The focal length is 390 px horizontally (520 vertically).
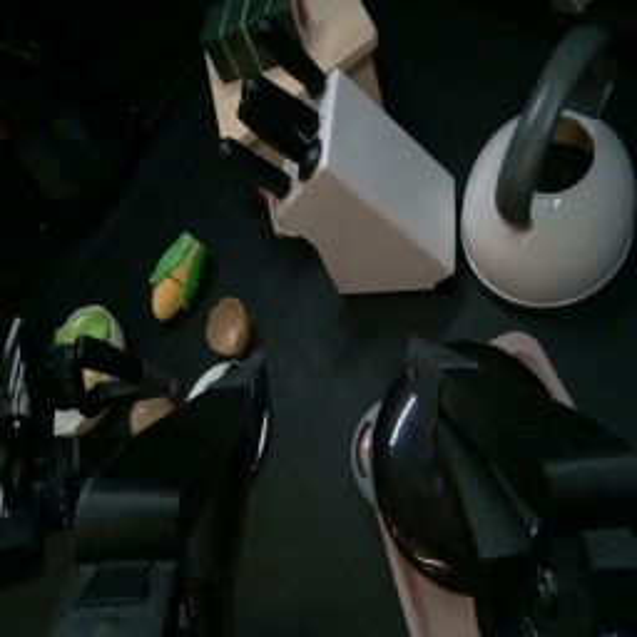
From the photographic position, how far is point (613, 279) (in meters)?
0.295

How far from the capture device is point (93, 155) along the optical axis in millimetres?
551

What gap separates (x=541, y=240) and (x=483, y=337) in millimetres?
73

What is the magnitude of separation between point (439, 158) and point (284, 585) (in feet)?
1.095

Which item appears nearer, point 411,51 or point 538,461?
point 538,461

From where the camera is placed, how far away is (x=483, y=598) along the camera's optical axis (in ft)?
0.327

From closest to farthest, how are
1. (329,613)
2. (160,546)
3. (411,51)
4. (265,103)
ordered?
(160,546), (265,103), (329,613), (411,51)

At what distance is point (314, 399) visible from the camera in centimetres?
36.2

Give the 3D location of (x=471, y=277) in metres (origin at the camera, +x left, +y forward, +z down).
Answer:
(-0.134, 0.341, -0.028)

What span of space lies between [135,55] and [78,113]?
5.42 inches

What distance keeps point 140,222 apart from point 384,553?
1.521 ft

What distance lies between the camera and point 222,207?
0.500 m

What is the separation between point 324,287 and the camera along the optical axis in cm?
39.8

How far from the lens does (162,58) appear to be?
2.077ft

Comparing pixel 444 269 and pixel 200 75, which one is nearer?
pixel 444 269

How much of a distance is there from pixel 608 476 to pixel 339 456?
0.275 m

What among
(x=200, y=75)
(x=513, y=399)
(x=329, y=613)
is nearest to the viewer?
(x=513, y=399)

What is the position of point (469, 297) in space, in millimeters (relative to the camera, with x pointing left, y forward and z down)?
(-130, 336, -14)

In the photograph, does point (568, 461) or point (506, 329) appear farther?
point (506, 329)

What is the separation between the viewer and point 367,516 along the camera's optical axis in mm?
310

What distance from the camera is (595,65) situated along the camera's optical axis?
0.267 m

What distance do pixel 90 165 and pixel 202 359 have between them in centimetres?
30.5

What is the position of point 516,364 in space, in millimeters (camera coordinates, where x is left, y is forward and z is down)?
(-129, 252, 22)
